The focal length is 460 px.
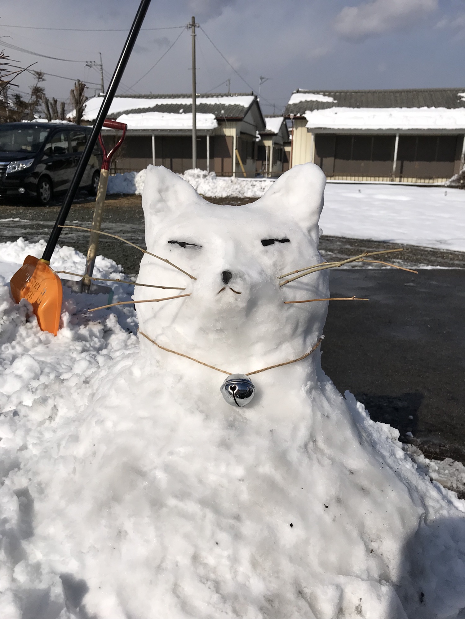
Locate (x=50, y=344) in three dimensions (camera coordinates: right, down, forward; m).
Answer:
(-1.19, 0.23, 3.00)

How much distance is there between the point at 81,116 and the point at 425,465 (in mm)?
24284

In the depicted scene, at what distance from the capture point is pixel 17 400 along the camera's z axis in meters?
2.25

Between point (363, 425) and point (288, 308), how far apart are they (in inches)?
37.1

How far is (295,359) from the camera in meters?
1.63

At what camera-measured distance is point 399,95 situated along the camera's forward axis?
82.0 feet

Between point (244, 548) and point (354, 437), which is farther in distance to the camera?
point (354, 437)

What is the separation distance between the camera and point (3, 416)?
6.72 ft

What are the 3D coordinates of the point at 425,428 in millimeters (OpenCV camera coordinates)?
(1188, 737, 2822)

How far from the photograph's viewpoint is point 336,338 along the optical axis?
14.1ft

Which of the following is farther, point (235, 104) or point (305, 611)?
point (235, 104)

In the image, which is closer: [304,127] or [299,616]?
[299,616]

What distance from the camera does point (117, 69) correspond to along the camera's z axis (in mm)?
3256

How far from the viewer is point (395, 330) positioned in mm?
4574

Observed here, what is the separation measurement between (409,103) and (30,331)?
25.9 m

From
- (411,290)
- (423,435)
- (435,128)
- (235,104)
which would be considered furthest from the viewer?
(235,104)

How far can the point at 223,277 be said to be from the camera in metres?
1.47

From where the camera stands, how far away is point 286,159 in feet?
142

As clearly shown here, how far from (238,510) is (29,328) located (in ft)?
7.31

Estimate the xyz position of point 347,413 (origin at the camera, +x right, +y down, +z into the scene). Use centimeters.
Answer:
(45, 40, 177)

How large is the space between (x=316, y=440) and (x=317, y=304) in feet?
1.57

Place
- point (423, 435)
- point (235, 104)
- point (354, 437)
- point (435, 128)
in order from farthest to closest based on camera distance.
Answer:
point (235, 104) > point (435, 128) > point (423, 435) > point (354, 437)

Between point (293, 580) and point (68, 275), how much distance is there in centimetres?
339
